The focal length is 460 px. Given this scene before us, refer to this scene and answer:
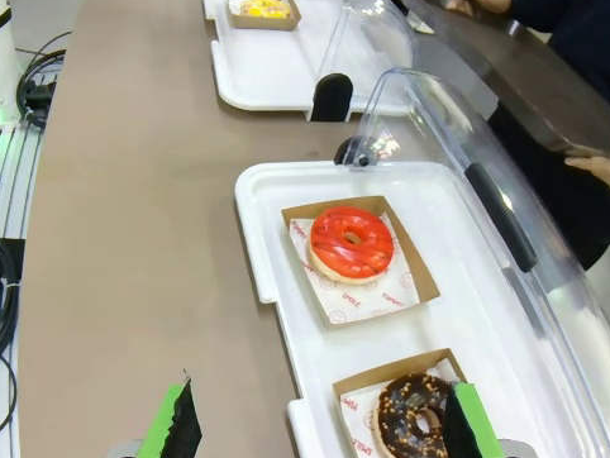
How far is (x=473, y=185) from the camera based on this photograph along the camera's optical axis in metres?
0.323

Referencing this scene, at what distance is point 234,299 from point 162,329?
0.255 ft

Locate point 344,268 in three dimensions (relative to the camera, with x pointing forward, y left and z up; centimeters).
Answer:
(45.3, -4.0, -3.9)

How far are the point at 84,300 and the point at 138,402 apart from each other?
0.392 feet

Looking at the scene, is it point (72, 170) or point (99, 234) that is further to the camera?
point (72, 170)

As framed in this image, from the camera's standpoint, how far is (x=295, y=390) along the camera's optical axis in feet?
1.305

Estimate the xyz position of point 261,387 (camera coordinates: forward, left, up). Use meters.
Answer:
(0.393, 0.040, -0.142)

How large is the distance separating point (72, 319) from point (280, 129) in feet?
1.208

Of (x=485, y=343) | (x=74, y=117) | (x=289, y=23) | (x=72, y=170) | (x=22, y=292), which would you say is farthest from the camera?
(x=289, y=23)

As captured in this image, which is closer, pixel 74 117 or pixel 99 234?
pixel 99 234

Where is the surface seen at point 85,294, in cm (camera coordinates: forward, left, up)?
(41.4, 21.7, -6.1)

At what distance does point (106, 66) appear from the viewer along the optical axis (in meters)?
0.652

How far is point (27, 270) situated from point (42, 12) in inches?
104.89

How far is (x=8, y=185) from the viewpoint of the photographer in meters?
0.654

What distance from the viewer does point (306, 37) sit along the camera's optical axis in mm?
805

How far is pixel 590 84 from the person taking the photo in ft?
1.770

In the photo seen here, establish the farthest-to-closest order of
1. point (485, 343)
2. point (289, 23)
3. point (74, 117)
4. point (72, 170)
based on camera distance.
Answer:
point (289, 23)
point (74, 117)
point (72, 170)
point (485, 343)

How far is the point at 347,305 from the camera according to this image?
0.454 m

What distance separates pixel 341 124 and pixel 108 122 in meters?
0.328

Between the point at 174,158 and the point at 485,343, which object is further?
the point at 174,158

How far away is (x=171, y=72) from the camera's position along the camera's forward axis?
66.4 cm

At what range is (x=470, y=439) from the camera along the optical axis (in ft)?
0.322

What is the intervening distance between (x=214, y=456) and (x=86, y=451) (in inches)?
4.39
